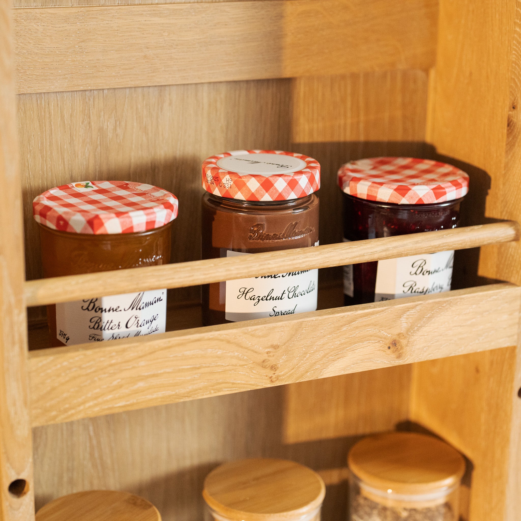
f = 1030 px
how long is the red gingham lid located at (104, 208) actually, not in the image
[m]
About 0.084 m
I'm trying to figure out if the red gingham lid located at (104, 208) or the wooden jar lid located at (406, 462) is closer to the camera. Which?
The red gingham lid
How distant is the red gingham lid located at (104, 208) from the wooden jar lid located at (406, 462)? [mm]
About 305 mm
